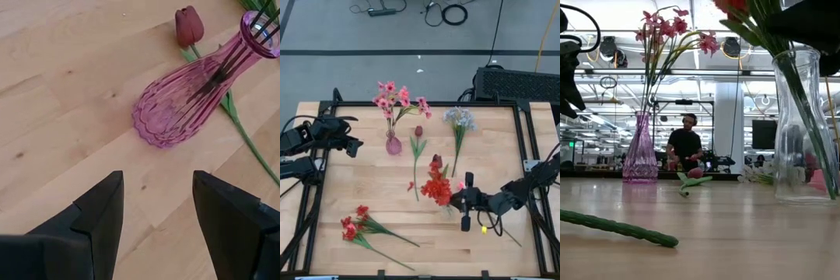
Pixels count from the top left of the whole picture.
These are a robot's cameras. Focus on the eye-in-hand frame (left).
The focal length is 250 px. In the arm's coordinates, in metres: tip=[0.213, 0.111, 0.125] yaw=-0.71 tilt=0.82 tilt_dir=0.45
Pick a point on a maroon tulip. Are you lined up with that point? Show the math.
Maroon tulip: at (190, 25)
Spot straight below the gripper: (86, 216)
Gap right in the image: about 0.108 m
Gap up in the image: about 0.236 m
Image right, in the arm's axes = (cos(yaw), sin(yaw)) = (cos(-0.71), sin(-0.71)) = (0.758, -0.652)
Image up, in the arm's axes = (-sin(yaw), cos(yaw)) = (0.652, 0.758)
Move = gap right * image right + gap up * image up = 0.108 * (0.758, -0.652) + 0.236 * (0.652, 0.758) = (0.236, 0.108) m
New position = tip + move = (0.213, 0.111) + (0.236, 0.108) = (0.449, 0.219) m
Distance to move = sqrt(0.236^2 + 0.108^2) = 0.260 m
Lined up (within 0.02 m)? 0.260 >= 0.02, so no
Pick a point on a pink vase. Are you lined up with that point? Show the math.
Pink vase: at (196, 92)
Spot straight below the gripper: (86, 216)
Gap right in the image: about 0.066 m
Gap up in the image: about 0.094 m
Image right, in the arm's axes = (cos(yaw), sin(yaw)) = (cos(-0.71), sin(-0.71)) = (0.758, -0.652)
Image up, in the arm's axes = (-sin(yaw), cos(yaw)) = (0.652, 0.758)
Move = gap right * image right + gap up * image up = 0.066 * (0.758, -0.652) + 0.094 * (0.652, 0.758) = (0.111, 0.028) m
New position = tip + move = (0.213, 0.111) + (0.111, 0.028) = (0.324, 0.139) m
Distance to move = sqrt(0.111^2 + 0.028^2) = 0.114 m
Lined up (within 0.02 m)? 0.114 >= 0.02, so no
